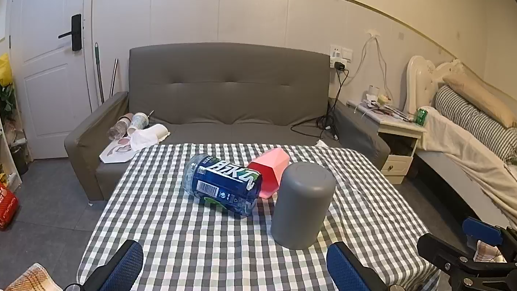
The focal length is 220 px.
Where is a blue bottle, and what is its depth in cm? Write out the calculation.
Location: (211, 178)
Edges: (214, 203), (228, 162)
Span in pixels = √((228 - 214)² + (203 - 162)²) = 43 px
Actual span ≈ 6.4 cm
Distance = focal length × actual span / span in pixels = 220 × 6.4 / 43 = 32.7 cm
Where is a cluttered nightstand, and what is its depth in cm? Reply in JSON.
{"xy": [403, 148], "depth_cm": 124.9}
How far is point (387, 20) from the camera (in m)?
0.980
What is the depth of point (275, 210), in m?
0.286
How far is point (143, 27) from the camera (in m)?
1.011
